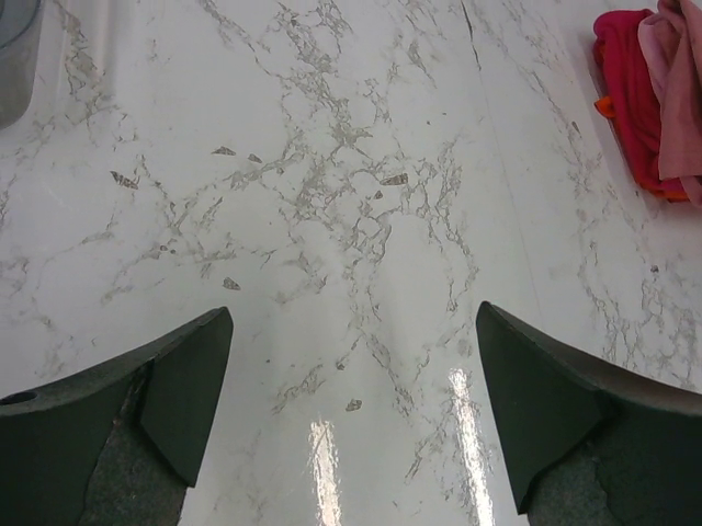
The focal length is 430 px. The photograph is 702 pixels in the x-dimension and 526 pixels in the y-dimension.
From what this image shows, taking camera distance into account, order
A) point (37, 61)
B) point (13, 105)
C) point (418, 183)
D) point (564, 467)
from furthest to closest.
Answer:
point (418, 183), point (37, 61), point (13, 105), point (564, 467)

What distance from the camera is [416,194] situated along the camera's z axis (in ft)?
1.093

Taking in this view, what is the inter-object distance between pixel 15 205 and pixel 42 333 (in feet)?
0.237

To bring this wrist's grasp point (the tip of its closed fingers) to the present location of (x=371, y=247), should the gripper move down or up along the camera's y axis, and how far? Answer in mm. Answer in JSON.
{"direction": "up", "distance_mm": 31}

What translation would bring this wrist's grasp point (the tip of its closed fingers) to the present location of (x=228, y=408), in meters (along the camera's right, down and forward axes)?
(-0.069, 0.060, 0.086)

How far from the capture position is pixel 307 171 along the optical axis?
0.995ft

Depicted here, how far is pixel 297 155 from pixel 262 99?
50 millimetres

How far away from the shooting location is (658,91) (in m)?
0.421

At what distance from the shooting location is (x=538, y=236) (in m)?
0.369

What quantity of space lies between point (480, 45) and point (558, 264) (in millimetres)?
233

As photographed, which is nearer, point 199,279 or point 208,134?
point 199,279

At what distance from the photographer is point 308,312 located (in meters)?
0.270

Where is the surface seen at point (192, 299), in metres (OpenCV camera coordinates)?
(-0.095, 0.020, 0.246)

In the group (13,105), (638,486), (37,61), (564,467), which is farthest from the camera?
(37,61)

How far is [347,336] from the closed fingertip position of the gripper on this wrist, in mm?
129

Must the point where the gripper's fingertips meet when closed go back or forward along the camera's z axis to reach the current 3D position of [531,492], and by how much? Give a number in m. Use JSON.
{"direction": "back", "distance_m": 0.045}

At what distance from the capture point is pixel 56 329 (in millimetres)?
217

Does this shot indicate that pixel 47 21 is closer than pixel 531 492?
No

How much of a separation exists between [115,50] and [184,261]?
0.152 meters

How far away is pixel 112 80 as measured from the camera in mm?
271

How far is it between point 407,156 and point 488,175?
7.9cm

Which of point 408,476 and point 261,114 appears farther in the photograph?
point 261,114

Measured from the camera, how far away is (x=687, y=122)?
1.263ft

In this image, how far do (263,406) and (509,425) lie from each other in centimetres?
16.0

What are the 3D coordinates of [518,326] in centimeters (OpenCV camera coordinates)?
(4.5, 1.7, 12.1)

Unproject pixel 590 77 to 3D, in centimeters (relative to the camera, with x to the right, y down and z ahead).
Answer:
(26.6, -21.4, 48.6)

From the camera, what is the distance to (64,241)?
231 mm
